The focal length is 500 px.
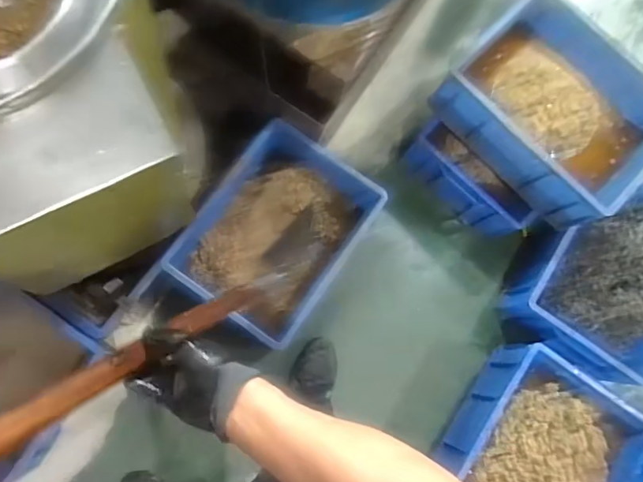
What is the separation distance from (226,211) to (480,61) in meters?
0.73

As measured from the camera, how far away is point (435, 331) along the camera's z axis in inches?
55.33

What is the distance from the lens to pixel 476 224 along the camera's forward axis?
142.4 cm

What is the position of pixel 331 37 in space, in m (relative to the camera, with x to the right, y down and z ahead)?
(0.017, -0.444, 1.109)

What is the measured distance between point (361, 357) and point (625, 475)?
0.65 meters

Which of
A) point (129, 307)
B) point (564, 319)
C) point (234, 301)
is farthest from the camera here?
point (564, 319)

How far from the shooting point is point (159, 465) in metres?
1.25

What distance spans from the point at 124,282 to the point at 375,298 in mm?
674

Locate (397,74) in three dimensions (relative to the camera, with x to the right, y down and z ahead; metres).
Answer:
(0.220, -0.501, 1.550)

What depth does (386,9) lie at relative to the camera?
1.17m

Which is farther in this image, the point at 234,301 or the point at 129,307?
the point at 129,307

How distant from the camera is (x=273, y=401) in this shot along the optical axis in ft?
1.57

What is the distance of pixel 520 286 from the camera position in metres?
1.36

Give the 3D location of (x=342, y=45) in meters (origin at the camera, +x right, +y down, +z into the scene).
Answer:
(0.042, -0.429, 1.118)

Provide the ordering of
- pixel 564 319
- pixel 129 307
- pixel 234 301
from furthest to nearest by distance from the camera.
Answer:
pixel 564 319 > pixel 129 307 > pixel 234 301

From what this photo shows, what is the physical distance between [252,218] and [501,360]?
2.472 ft

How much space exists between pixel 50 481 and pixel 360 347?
0.85 metres

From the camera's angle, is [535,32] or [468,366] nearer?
[535,32]

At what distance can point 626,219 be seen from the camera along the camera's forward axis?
4.126ft

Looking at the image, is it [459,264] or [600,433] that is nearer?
[600,433]

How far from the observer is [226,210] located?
50.76 inches

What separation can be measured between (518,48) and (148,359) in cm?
113.2

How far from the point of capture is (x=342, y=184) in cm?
131.0
